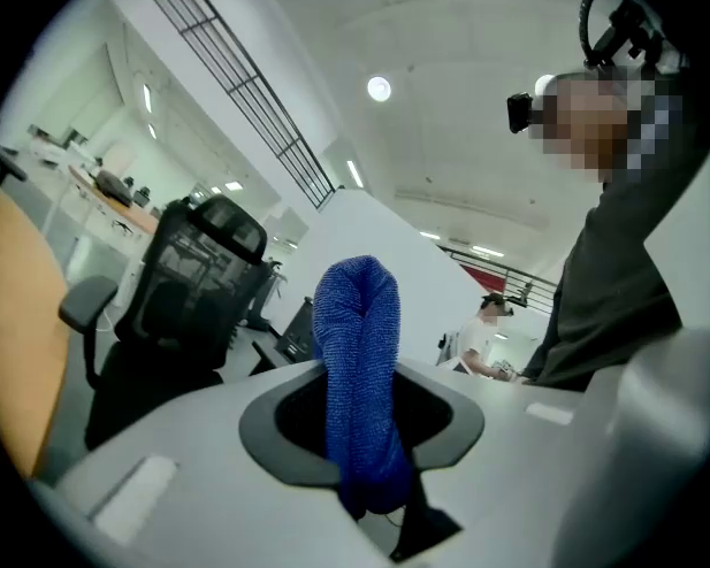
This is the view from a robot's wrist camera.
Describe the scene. A wide-angle view shows a blue cloth held upright in the middle, above a pale grey surface. A black mesh office chair stands on the left, and two people with blurred faces are on the right. Behind them is a bright indoor space with white walls, ceiling lights and metal railings.
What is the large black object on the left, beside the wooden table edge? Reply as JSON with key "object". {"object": "office chair"}
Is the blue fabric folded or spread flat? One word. Folded
Estimate depth: the spot at pixel (x=396, y=189). Answer in a sentence. I'd say 19.6 ft.
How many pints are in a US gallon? Eight pints
How long would a straight line from the spot at pixel (x=201, y=260) to the cloth seen at (x=357, y=321) be? Tell me briefly. Somewhere around 2.5 ft.
quick q: the spot at pixel (x=201, y=260) farther from cam than the cloth seen at (x=357, y=321)? (Y/N) Y
depth of the spot at pixel (x=243, y=166)
Answer in a sentence. That's 8.5 ft.
